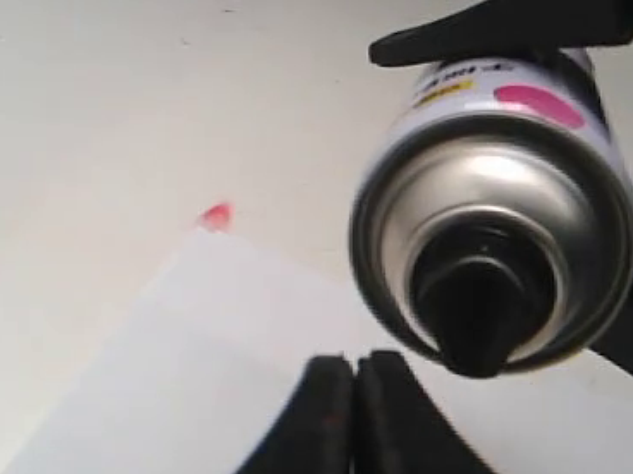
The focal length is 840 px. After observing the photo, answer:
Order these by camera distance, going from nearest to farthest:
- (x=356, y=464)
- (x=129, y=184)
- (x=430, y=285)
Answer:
(x=356, y=464), (x=430, y=285), (x=129, y=184)

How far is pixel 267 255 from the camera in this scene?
0.39 m

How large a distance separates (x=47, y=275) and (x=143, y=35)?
0.23 meters

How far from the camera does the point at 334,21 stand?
0.63 metres

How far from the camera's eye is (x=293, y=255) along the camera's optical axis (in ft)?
1.32

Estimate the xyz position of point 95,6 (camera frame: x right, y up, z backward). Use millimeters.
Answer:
(-142, 149, -549)

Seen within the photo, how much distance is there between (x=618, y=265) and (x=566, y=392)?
22.4 cm

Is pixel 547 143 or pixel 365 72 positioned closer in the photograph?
pixel 547 143

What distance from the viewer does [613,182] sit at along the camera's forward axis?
0.512 feet

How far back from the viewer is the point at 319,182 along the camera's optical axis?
0.46 metres

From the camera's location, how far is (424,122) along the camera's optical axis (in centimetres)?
16.7

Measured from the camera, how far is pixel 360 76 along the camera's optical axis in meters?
0.57

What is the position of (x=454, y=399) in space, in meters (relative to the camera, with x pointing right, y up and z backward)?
(0.057, -0.067, -0.350)

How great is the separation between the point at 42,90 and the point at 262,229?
0.15 metres

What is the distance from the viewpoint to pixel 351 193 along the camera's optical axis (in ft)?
1.50

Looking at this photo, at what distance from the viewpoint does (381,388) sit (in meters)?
0.10

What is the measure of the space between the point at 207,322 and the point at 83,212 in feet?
0.28

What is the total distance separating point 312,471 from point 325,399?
0.056ft

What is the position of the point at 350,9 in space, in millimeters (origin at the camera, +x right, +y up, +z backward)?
(26, 177, -653)

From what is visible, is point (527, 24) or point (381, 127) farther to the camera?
point (381, 127)

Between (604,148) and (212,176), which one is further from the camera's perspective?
(212,176)

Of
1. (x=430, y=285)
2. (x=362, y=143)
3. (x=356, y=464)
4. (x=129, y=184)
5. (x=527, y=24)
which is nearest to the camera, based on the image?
(x=356, y=464)
